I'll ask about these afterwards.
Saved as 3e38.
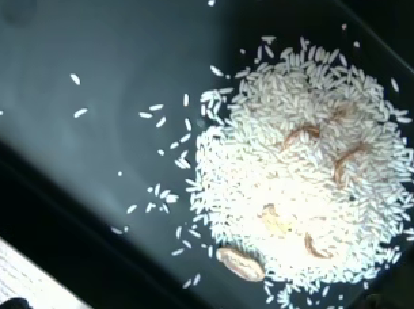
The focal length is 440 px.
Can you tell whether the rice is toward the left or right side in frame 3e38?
right
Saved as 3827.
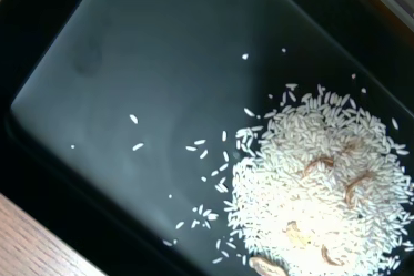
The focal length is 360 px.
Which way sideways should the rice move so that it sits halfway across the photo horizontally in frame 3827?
left
